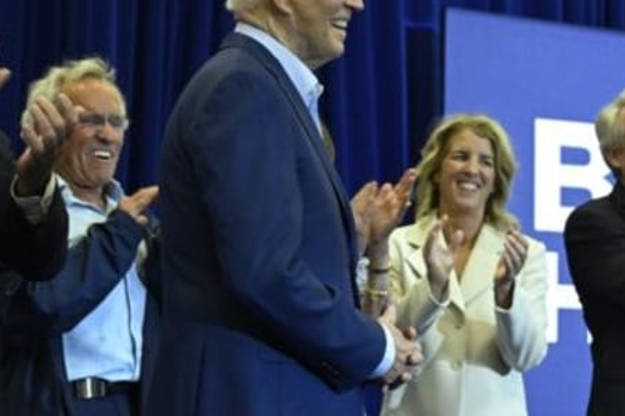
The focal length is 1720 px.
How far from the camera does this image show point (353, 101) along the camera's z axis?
19.1 feet

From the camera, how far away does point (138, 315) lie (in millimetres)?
3824

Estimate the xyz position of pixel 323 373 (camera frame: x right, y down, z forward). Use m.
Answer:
(0.02, 0.24, 2.54)

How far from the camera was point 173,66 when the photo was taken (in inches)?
209

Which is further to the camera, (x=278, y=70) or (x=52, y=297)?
(x=52, y=297)

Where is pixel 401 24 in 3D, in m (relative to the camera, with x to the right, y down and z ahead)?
(0.31, -0.63, 5.91)

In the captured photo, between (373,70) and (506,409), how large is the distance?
1983 millimetres

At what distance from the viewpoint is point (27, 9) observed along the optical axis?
16.4 feet

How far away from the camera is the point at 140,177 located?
206 inches

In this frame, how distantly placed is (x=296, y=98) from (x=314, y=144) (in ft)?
0.26

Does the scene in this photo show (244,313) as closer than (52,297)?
Yes

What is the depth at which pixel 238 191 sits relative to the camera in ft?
7.98

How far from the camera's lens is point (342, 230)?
8.51 feet

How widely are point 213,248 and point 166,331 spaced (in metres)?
0.16

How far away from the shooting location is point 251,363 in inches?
97.6

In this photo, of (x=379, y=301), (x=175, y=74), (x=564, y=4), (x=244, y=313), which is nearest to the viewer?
(x=244, y=313)

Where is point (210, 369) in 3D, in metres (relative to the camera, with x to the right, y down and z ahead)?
(-0.15, 0.23, 2.48)

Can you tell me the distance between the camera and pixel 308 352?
248cm

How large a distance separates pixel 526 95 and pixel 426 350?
1864 mm

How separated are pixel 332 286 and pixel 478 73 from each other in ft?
10.5

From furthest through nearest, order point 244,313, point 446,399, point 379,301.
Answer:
point 446,399 → point 379,301 → point 244,313

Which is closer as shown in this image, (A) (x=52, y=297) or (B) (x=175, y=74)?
(A) (x=52, y=297)

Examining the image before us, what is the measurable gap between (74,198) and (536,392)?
7.21 ft
